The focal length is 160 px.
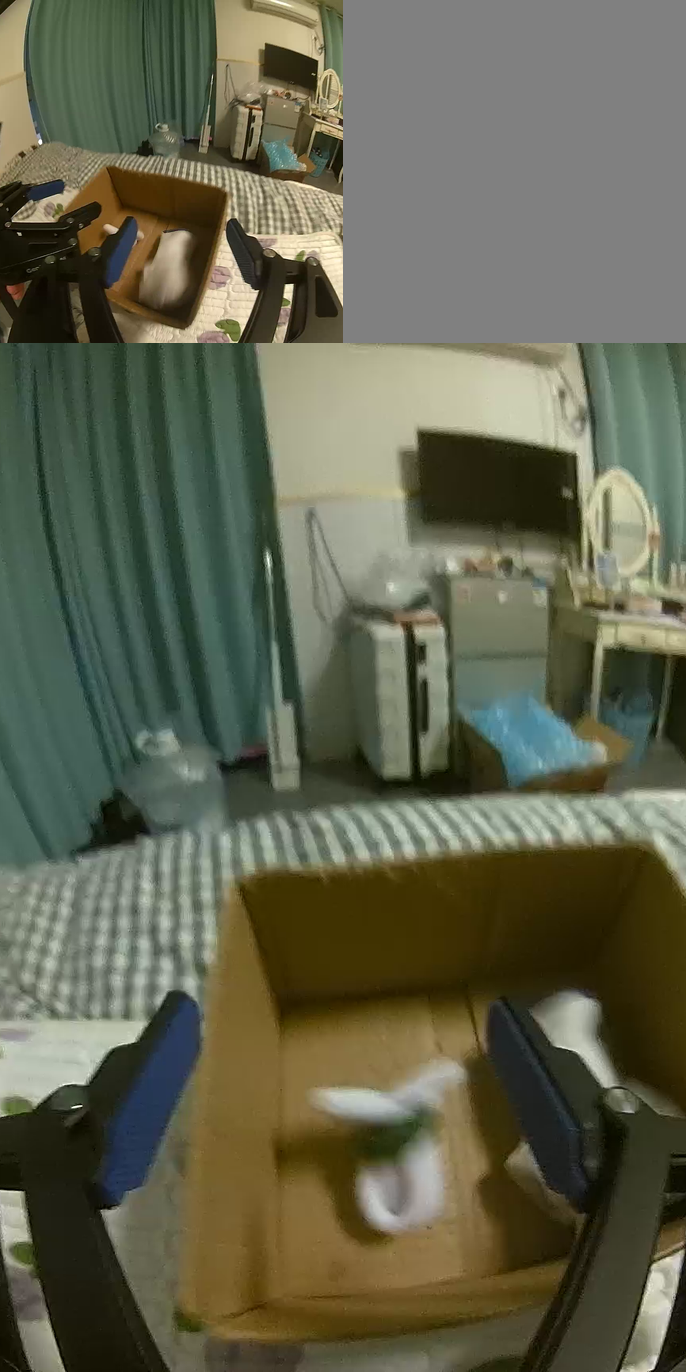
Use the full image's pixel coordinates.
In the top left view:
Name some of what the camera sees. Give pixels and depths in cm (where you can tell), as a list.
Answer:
- suitcase (245, 131): 147.5 cm
- open cardboard box (166, 190): 26.0 cm
- dressing table (335, 127)
- white floral quilt (323, 246)
- water jug (163, 141)

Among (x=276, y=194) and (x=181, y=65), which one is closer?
(x=276, y=194)

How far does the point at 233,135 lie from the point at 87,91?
58.88 inches

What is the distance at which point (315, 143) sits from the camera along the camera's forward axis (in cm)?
136.2

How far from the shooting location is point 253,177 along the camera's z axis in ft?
1.31

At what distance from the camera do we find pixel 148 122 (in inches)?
86.51

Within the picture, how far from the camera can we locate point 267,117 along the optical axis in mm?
1335

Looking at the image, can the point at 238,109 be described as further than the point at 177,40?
No

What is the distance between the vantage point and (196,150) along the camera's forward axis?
2.02m

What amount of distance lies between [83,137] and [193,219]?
122.8 centimetres

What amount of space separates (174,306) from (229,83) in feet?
6.58

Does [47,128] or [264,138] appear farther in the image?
[264,138]

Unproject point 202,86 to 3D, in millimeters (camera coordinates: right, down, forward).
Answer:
(365, -1054, 1784)

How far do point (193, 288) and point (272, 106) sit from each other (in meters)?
1.65

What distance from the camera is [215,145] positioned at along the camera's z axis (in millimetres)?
2094

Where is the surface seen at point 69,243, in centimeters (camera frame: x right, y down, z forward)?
(-7.5, 5.1, 9.3)

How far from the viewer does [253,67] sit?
4.601 ft

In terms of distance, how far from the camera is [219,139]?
203.0cm
